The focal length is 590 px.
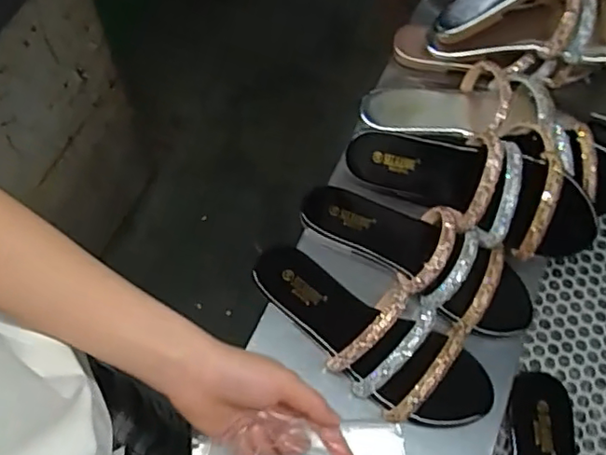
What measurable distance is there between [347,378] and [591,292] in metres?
0.283

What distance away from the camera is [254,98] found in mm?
1592

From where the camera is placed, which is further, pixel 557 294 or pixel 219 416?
pixel 557 294

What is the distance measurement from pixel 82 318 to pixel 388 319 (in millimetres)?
250

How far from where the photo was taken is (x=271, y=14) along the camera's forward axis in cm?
186.0

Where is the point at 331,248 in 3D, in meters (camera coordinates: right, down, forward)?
(0.030, 0.022, 0.612)

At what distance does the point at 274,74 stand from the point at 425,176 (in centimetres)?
109.9

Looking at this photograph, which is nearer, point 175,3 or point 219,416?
point 219,416

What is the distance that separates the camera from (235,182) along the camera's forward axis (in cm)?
151.2

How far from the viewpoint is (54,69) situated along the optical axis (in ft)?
3.284

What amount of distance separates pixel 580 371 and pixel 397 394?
197 mm

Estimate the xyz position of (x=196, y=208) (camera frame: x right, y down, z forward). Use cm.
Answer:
(-26.9, -4.8, 148.8)

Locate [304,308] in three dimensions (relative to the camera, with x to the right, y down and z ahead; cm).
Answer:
(0.1, 7.7, 56.4)

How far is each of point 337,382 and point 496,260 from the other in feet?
0.622

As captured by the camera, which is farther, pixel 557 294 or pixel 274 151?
pixel 274 151

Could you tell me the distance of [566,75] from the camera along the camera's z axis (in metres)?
0.692

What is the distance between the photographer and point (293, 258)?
0.582m

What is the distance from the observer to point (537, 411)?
551mm

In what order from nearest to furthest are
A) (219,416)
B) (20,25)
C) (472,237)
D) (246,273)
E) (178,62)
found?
1. (219,416)
2. (472,237)
3. (20,25)
4. (246,273)
5. (178,62)

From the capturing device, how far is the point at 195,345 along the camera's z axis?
1.314 feet

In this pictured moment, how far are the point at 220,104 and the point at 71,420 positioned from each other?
132.4 centimetres

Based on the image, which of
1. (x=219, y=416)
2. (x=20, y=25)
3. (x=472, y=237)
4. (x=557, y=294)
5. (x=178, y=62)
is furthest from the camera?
(x=178, y=62)

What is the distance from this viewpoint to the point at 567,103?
753mm
